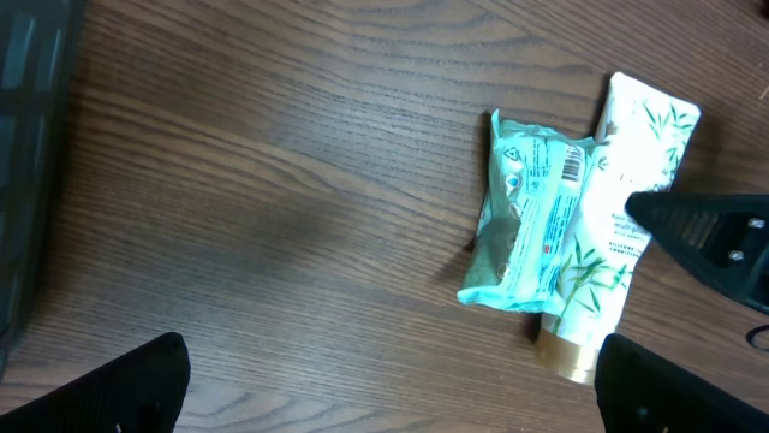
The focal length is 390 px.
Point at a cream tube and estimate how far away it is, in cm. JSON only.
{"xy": [647, 119], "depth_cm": 27.3}
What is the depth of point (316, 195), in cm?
24.2
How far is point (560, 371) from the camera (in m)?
0.28
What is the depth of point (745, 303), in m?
0.23
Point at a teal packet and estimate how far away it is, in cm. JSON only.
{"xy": [537, 156], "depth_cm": 24.1}
